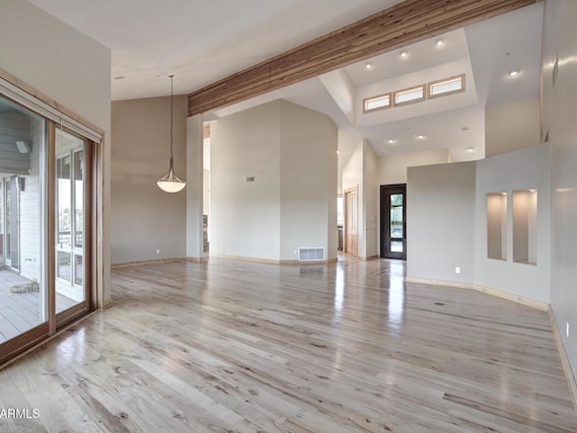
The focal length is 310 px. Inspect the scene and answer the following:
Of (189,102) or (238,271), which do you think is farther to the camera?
(189,102)

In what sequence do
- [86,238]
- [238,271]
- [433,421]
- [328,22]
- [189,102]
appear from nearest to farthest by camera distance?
[433,421]
[86,238]
[328,22]
[238,271]
[189,102]

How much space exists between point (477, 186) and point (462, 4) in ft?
9.76

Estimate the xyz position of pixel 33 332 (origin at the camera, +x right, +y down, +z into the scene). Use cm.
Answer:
(-251, 114, 311)

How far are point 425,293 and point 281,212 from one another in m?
4.54

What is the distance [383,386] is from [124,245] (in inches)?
300

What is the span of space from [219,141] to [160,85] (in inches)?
113

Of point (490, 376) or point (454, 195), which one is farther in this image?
point (454, 195)

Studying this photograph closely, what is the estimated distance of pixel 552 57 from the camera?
3.92 metres

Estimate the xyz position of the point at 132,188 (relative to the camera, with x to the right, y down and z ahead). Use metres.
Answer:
(-4.12, -0.75, 8.31)

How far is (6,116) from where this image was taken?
2856 millimetres

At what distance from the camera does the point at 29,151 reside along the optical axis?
10.5 ft

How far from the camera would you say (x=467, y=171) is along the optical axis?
5.87 metres

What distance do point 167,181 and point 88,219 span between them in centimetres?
344

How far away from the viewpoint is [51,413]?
2047mm

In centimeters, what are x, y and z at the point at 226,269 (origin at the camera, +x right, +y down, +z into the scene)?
(-155, 132, 785)

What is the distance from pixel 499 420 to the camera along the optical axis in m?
1.96

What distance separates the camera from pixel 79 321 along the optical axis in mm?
3813

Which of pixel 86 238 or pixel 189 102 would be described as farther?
pixel 189 102

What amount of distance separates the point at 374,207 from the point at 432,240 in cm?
477

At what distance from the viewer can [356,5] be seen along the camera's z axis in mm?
4914

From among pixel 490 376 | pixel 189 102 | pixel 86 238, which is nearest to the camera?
pixel 490 376

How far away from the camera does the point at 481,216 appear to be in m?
5.68
